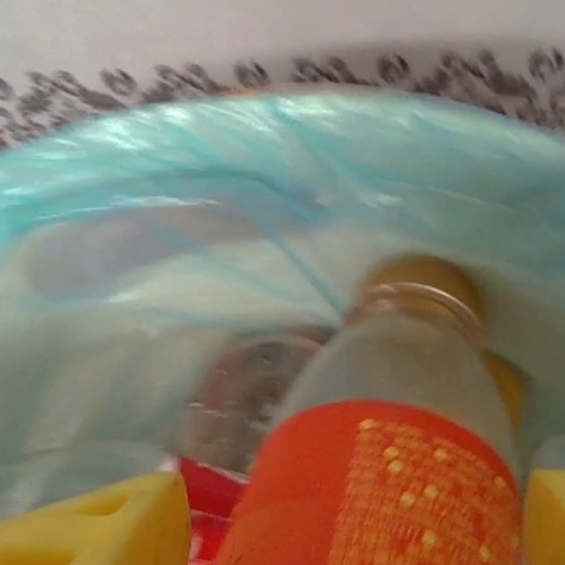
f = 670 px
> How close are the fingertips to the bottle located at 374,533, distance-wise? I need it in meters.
0.018
